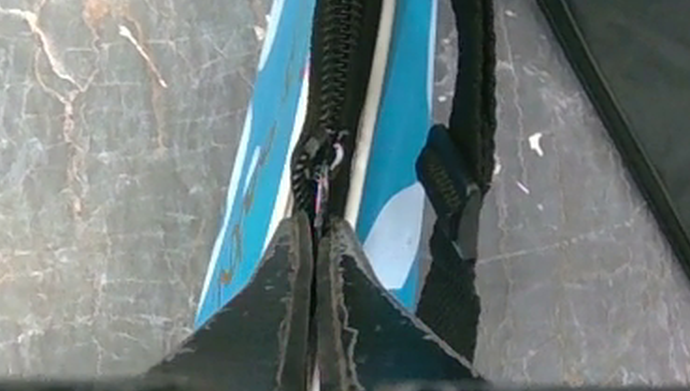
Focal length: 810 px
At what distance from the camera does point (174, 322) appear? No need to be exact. From where the picture was taken, point (174, 322) is about 0.37m away.
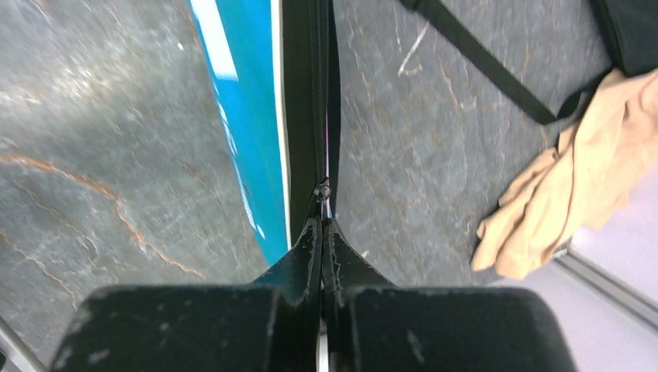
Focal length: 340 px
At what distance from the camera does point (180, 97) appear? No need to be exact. From where the picture was taken, point (180, 97) is about 0.25m away.
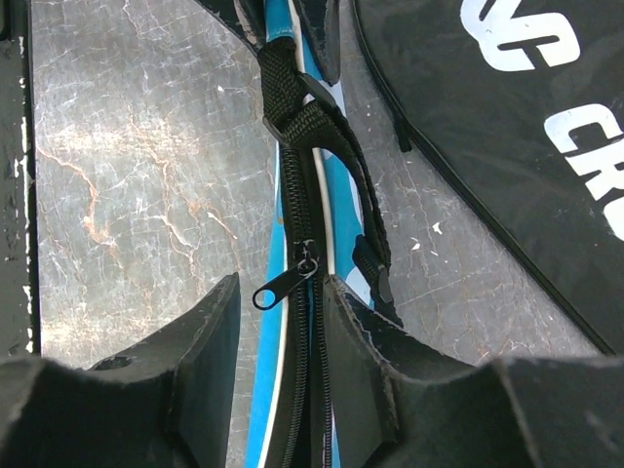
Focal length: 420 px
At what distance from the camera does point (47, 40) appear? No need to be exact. From where the picture was taken, point (47, 40) is about 0.35m away.
